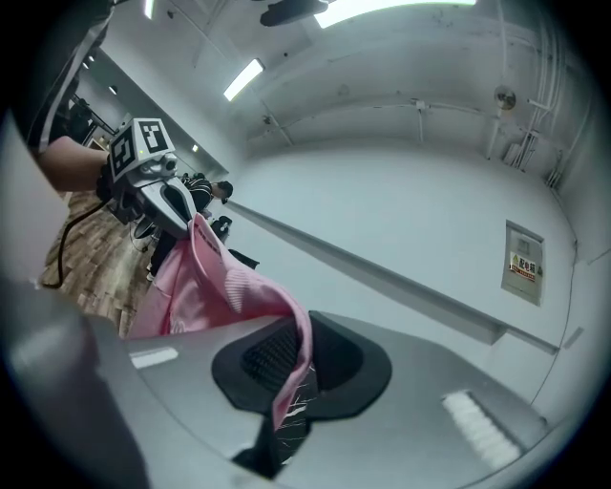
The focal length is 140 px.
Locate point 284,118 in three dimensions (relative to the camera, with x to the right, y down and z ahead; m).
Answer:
(-0.468, -2.284, 2.191)

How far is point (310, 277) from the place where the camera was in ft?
4.34

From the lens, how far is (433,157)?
104.8cm

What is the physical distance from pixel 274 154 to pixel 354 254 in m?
2.85

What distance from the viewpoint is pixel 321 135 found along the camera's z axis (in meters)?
2.04

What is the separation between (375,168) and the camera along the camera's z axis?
1.33 metres

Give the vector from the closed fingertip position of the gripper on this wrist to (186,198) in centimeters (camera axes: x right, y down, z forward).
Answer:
(-21.1, -12.9, 9.6)

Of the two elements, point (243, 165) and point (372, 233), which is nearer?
point (372, 233)

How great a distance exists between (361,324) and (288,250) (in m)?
1.54

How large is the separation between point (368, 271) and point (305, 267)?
23.04 inches

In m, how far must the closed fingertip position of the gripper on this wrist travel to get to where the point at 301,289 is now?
1.27

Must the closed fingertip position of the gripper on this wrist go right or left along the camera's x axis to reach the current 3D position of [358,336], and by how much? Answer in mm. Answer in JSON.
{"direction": "right", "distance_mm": 34}

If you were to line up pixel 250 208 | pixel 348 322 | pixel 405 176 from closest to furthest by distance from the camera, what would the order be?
1. pixel 348 322
2. pixel 405 176
3. pixel 250 208

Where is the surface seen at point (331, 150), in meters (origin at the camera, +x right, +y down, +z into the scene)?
(0.310, -1.304, 1.855)

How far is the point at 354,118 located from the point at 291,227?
1.62 m

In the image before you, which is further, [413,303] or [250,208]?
[250,208]

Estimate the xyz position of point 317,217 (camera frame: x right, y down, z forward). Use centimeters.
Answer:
(7.3, -23.9, 141.1)

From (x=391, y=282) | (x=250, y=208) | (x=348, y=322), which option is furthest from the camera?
(x=250, y=208)

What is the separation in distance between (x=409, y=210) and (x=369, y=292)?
0.71m

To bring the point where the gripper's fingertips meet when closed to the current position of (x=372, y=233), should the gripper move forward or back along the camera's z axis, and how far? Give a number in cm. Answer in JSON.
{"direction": "forward", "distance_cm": 95.8}

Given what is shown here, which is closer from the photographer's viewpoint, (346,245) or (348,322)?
(348,322)

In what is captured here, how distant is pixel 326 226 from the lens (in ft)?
4.29

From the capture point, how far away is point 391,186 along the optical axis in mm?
1152

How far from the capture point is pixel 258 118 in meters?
2.38

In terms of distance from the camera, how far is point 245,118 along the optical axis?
2.53 metres

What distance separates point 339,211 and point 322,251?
418 mm

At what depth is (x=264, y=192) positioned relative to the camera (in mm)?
2178
